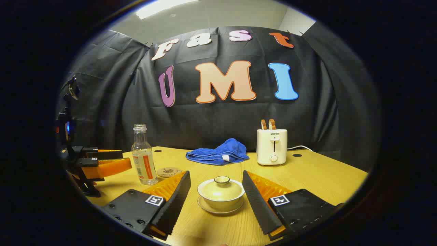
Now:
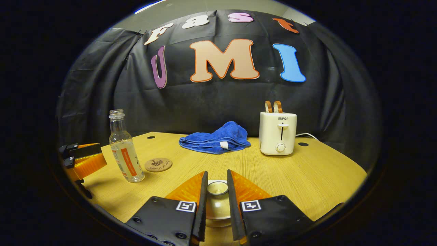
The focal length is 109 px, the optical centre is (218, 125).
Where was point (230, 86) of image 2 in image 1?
[230, 107]
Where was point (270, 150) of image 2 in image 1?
[265, 160]
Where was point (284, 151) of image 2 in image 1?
[277, 161]
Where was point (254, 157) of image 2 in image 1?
[252, 167]
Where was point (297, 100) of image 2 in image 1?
[290, 116]
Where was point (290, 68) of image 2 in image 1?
[283, 87]
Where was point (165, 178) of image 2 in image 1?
hidden
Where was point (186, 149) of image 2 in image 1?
[193, 161]
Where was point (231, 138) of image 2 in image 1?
[232, 152]
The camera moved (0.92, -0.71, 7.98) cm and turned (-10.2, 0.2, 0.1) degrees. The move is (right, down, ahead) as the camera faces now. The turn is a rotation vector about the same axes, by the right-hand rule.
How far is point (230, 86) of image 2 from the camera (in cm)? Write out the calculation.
Match in image 1: (230, 107)
Lens distortion: too large to triangulate
Depth ≈ 56.7 cm
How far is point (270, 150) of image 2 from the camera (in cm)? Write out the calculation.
Match in image 1: (265, 160)
Lens distortion: too large to triangulate
Depth ≈ 37.1 cm
